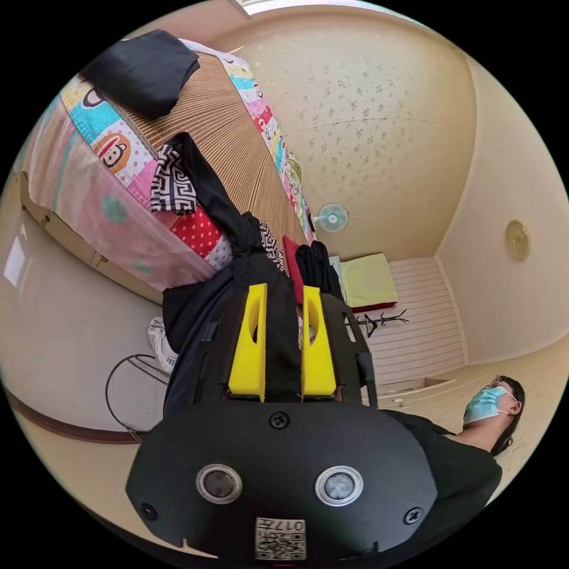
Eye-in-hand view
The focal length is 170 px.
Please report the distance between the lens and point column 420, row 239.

265.1 cm.

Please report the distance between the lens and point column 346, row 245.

302.8 cm.

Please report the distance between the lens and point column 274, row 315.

40.4 cm.

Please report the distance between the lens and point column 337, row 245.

305.0 cm.

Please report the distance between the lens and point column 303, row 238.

160.0 cm.

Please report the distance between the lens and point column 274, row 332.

38.1 cm.

